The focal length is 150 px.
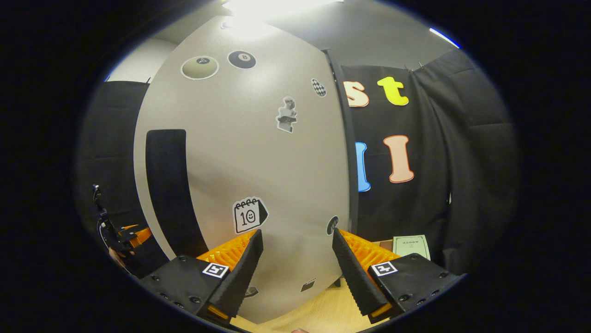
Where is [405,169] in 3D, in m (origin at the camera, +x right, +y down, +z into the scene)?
(0.617, 0.000, 0.671)

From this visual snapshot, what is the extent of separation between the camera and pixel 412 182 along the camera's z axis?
0.651 m

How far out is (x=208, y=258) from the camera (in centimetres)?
7.2

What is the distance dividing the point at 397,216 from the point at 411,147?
460 mm

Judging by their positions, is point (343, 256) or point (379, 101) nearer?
point (343, 256)

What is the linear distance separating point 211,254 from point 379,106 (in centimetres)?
99.5

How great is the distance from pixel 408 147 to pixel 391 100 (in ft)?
1.163

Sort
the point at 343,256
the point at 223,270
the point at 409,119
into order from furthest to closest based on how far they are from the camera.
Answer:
the point at 409,119
the point at 343,256
the point at 223,270

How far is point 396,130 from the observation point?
689 mm

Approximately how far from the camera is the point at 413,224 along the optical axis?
62.6 cm

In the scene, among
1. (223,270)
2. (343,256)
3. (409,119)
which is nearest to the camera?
(223,270)

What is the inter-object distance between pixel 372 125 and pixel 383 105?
0.607 ft

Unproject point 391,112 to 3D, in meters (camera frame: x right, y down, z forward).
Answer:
(0.576, -0.396, 0.695)

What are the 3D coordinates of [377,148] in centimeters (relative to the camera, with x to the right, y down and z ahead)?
(45.0, -13.4, 72.7)

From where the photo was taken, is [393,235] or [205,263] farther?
[393,235]

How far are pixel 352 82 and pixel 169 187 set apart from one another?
3.487 feet

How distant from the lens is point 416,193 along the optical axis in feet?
2.089

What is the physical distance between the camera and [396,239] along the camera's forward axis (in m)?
0.482

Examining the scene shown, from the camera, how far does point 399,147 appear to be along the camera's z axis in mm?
686

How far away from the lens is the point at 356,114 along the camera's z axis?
2.483 ft

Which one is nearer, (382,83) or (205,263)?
(205,263)

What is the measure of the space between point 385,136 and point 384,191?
1.145 feet

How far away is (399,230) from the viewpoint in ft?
2.165
